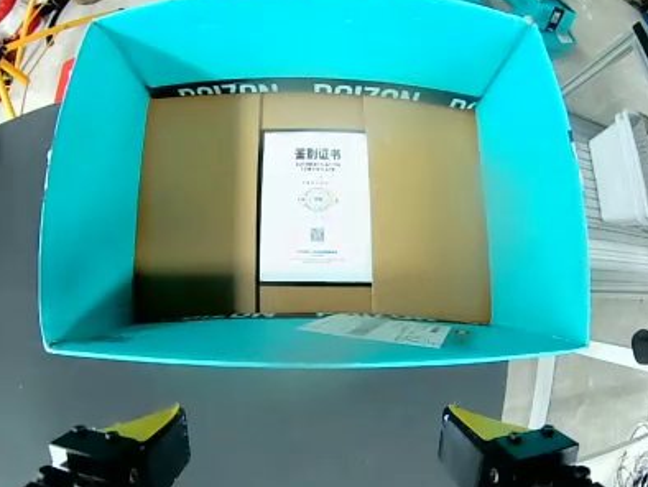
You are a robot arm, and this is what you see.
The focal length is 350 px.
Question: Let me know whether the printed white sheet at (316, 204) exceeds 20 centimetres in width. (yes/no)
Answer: no

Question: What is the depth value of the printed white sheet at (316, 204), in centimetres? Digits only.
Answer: 35

